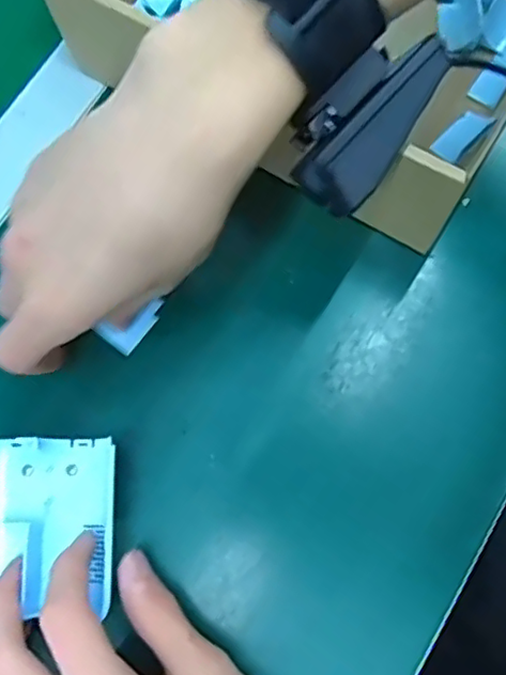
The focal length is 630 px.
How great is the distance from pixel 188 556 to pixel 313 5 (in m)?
0.239

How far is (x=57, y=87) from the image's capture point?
367mm

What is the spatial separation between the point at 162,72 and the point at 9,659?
22.5 centimetres

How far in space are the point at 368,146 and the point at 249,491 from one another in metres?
0.176

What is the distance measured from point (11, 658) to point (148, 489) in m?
0.095

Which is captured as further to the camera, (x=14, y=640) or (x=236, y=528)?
(x=236, y=528)

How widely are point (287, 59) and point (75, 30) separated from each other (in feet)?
0.563

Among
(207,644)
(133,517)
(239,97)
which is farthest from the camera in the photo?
(133,517)

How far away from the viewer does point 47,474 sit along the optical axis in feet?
0.963

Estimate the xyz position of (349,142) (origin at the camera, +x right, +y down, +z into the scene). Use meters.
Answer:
(0.036, -0.072, 0.239)

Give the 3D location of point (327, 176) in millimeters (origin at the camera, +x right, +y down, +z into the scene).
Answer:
(28, -61, 243)

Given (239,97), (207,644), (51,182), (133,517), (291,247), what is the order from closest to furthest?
(239,97)
(51,182)
(207,644)
(133,517)
(291,247)

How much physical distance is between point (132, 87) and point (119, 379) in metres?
0.149

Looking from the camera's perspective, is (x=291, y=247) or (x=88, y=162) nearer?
(x=88, y=162)

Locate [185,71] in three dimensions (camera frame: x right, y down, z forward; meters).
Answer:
(-0.022, -0.087, 0.212)

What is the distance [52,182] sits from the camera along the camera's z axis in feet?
0.764

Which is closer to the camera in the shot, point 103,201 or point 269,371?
point 103,201

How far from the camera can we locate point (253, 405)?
1.071 feet

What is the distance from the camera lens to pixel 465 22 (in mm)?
356

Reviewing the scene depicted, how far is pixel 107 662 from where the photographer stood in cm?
23.3

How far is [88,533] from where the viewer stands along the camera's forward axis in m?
0.281

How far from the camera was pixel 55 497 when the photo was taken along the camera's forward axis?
0.951ft

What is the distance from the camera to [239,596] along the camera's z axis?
0.979ft
